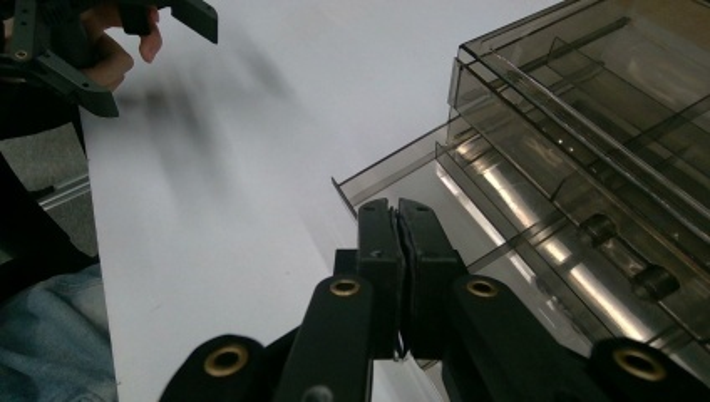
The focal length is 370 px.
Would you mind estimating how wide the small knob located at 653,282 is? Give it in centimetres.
That'd be about 1.2 cm.
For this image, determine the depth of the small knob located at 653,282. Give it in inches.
Around 5.0 in.
